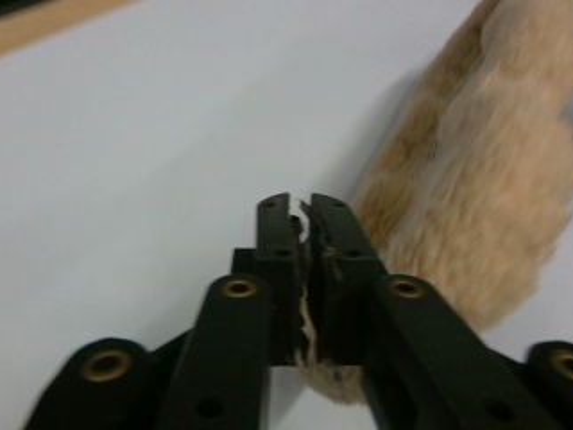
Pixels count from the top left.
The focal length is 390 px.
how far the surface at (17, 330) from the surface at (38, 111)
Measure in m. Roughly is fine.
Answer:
Approximately 0.16 meters.
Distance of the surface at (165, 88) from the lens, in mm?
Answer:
Approximately 295 millimeters.
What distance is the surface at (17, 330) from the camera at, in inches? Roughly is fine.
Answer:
Approximately 7 inches.
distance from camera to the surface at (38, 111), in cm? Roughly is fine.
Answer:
Approximately 27 centimeters.
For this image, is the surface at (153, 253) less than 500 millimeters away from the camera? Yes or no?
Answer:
Yes.
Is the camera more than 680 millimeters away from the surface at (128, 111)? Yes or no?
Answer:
No.
